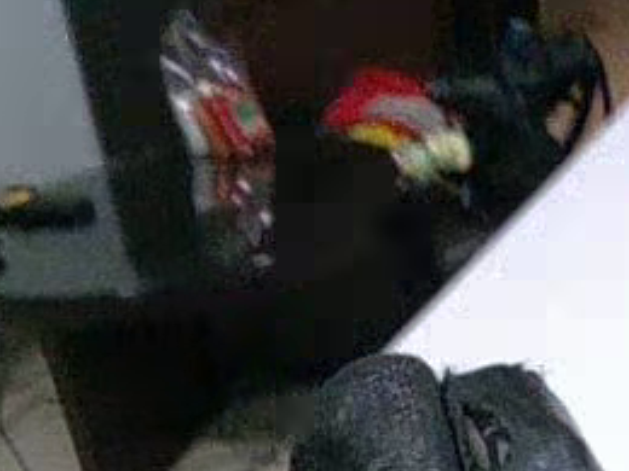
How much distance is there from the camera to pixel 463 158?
4.465ft

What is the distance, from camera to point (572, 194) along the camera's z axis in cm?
60.8

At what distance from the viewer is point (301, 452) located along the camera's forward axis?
78 millimetres

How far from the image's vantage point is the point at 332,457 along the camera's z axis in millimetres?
73

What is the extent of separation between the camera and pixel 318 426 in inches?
3.12

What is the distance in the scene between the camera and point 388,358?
89 mm
